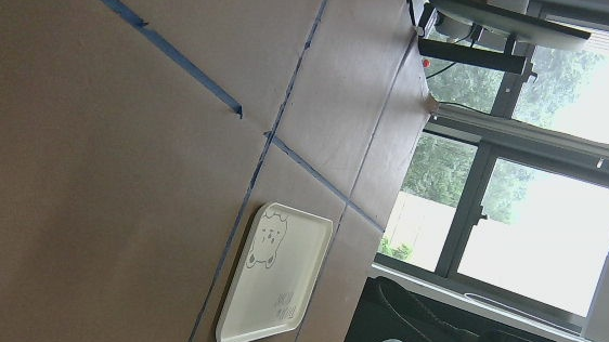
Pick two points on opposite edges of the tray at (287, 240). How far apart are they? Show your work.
True span ≈ 22.3 cm
Opposite edges: (254, 339), (298, 210)
Apparent span = sqrt((298 - 254)^2 + (339 - 210)^2) = 136 px
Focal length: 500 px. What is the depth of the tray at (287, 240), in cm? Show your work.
Depth = focal length * true span / apparent span = 500 * 22.3 / 136 = 82.0 cm
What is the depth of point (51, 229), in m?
0.402
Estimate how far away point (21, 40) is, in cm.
33.3
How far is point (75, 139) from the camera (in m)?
0.396
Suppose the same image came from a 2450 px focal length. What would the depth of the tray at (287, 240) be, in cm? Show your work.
Depth = focal length * true span / apparent span = 2450 * 22.3 / 136 = 401.7 cm
